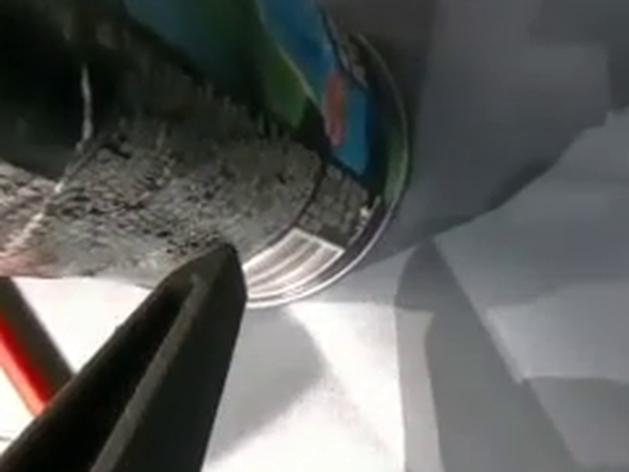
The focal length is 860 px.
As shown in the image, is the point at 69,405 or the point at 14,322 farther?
the point at 14,322

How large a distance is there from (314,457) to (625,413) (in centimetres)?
7.0

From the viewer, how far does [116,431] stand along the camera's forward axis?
0.092m

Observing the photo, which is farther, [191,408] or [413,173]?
[413,173]

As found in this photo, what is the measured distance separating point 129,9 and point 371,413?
0.386ft

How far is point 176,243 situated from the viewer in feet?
0.421

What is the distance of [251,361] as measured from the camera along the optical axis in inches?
7.89

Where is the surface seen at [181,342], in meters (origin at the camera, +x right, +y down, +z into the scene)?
(-0.015, 0.013, 0.106)

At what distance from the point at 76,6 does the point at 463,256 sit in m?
0.120

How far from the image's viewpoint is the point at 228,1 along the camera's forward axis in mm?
113

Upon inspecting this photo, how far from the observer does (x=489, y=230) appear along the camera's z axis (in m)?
0.191

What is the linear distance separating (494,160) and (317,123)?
0.219 ft

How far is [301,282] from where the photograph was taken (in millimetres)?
183

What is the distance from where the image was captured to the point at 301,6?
13.7 cm

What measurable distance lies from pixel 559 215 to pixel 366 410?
6.2cm

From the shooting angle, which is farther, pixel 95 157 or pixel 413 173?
pixel 413 173

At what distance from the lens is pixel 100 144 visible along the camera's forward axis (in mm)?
100

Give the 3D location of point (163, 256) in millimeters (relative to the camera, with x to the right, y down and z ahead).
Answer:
(-21, 3, 130)

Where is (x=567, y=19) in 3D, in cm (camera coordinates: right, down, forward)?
(5.9, -5.1, 19.7)

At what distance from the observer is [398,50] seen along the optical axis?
0.206 m
